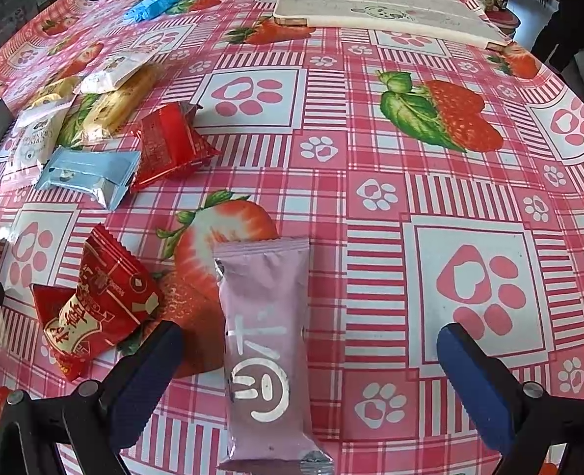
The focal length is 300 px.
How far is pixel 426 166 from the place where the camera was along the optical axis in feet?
0.480

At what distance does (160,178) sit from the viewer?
13.3 centimetres

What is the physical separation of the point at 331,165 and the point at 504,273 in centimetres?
10.2

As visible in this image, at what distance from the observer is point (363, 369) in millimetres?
105

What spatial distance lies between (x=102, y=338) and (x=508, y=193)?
0.212 m

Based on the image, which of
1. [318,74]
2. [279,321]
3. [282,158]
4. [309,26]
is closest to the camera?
[279,321]

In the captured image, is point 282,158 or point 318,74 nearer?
point 282,158

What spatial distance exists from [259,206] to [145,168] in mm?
58

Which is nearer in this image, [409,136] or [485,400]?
[485,400]

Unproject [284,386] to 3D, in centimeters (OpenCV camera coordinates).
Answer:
(-0.3, 4.9, 9.1)

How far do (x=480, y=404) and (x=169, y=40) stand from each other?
357 millimetres

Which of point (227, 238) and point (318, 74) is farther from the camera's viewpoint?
point (318, 74)

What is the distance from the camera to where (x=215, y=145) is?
16.1 centimetres

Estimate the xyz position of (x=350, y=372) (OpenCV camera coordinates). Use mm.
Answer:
(22, 51, 105)

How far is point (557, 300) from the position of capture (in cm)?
10.5

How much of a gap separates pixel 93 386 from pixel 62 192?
152 mm

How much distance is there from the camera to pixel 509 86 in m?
0.188

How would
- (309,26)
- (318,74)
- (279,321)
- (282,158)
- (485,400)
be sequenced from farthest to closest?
1. (309,26)
2. (318,74)
3. (282,158)
4. (279,321)
5. (485,400)

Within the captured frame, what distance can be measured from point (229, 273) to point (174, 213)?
1.99 inches

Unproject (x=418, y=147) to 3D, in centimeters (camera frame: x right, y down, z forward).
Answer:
(7.0, -5.0, 15.3)

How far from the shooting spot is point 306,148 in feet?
0.512

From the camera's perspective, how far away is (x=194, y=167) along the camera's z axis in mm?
142

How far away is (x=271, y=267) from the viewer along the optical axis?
0.116 meters
